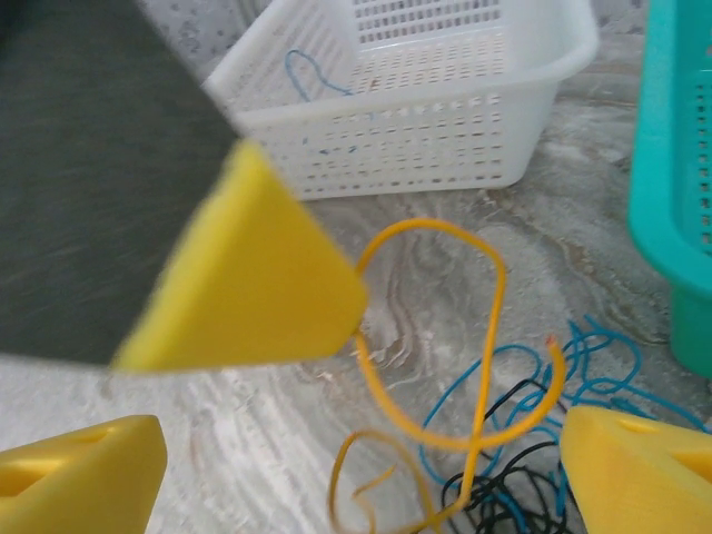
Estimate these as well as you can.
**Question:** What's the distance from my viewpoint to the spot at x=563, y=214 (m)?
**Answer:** It's roughly 0.292 m from the lens.

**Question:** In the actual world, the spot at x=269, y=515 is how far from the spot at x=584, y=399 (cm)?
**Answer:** Straight line: 16.5 cm.

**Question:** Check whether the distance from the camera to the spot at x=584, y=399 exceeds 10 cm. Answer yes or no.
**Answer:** Yes.

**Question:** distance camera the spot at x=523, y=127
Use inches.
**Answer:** Depth: 10.3 in.

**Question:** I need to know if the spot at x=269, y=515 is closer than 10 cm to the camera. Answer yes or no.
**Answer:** No.

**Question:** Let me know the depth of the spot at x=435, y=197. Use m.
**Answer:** It's 0.337 m away.

